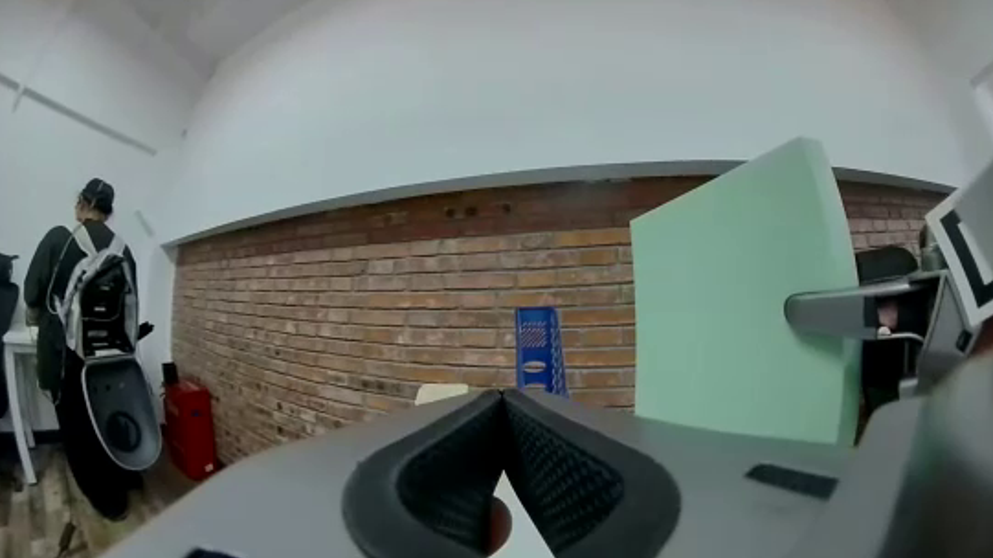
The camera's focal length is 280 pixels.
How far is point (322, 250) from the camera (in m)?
0.971
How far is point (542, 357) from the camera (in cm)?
59.3
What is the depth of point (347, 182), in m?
0.828
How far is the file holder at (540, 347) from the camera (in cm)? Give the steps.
Real span: about 10.2 cm
Opposite edges: (517, 352), (563, 350)
Span in the image = sqrt((563 - 517)^2 + (352 - 350)^2) = 46 px
Depth = focal length * real span / span in the image = 280 * 10.2 / 46 = 62.1 cm
